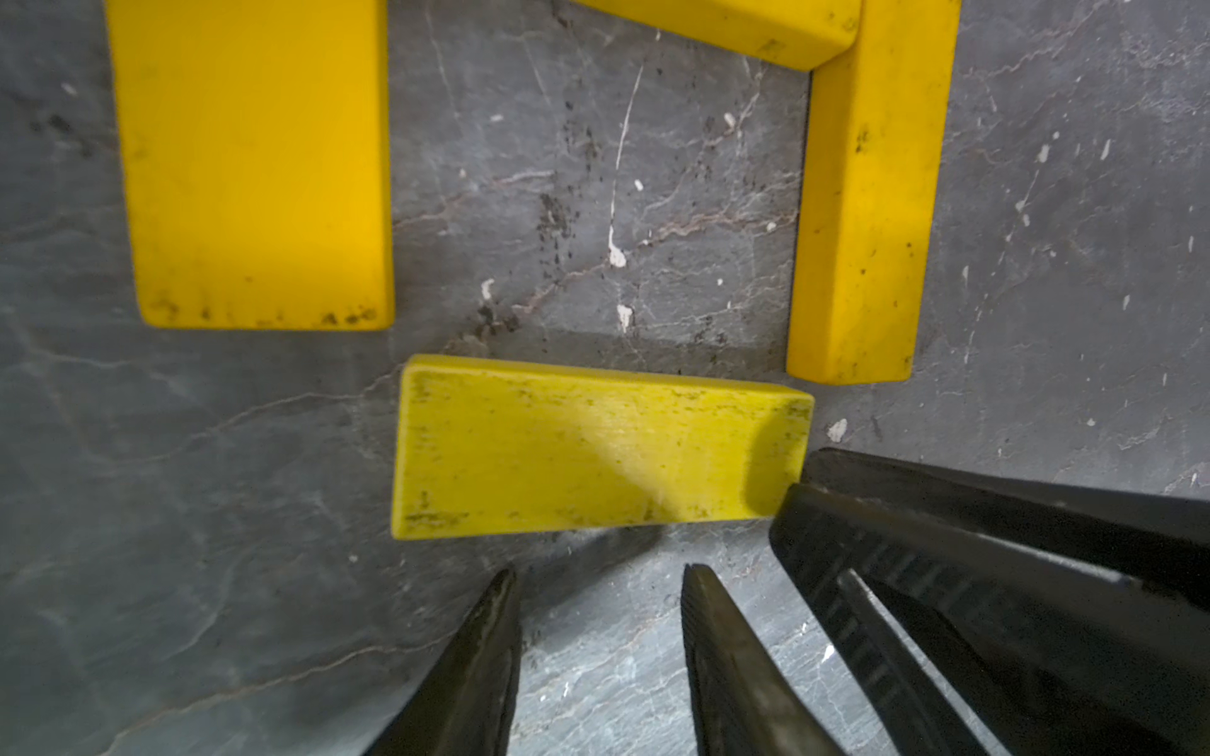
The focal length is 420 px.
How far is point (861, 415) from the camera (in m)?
0.13
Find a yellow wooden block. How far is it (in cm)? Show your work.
Position in the image: (880, 92)
Edges: (804, 180), (934, 197)
Size in pixels = √((934 − 804)² + (197 − 180)²) = 131 px
True size ≈ 3.1 cm
Distance = focal length × true size ÷ size in pixels = 420 × 3.1 ÷ 131 = 9.9 cm
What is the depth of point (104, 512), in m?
0.07
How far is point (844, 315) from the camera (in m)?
0.10
